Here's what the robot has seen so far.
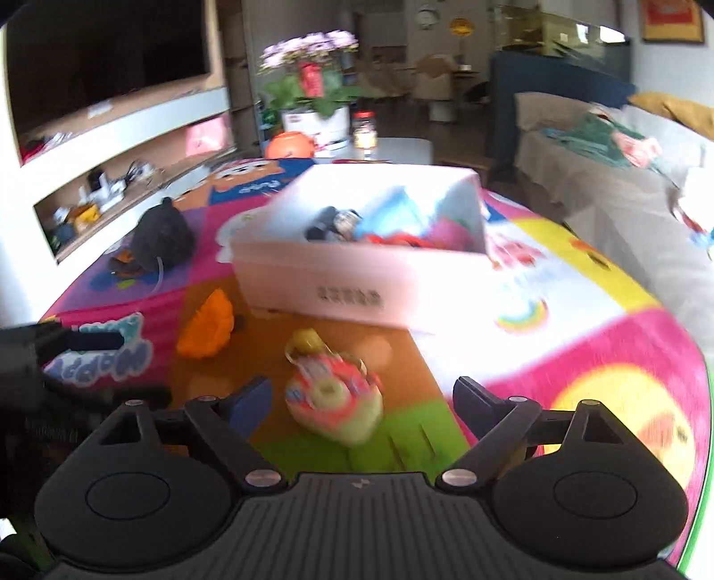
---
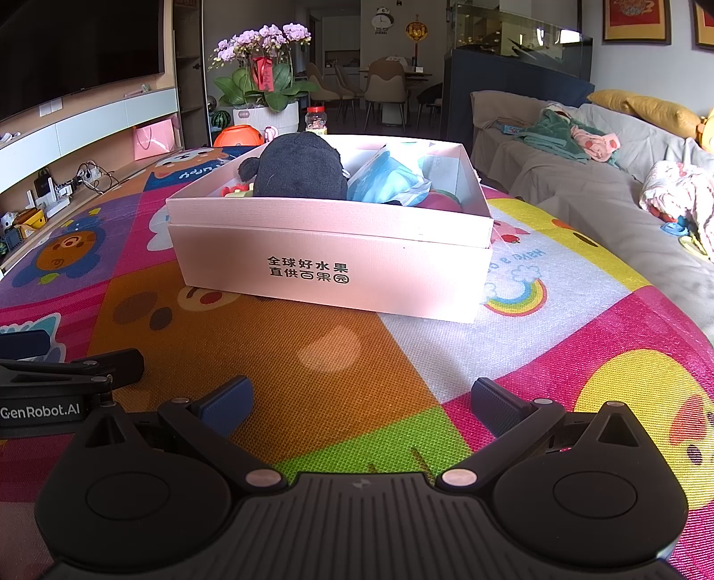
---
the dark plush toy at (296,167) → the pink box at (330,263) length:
88 mm
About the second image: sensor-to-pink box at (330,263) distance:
176 mm
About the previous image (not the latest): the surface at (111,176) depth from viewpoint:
1564 mm
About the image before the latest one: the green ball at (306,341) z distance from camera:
229 mm
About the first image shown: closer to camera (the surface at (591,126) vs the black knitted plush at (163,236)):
the black knitted plush at (163,236)
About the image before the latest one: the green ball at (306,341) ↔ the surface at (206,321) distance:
81 mm
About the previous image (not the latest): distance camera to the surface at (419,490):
54 mm
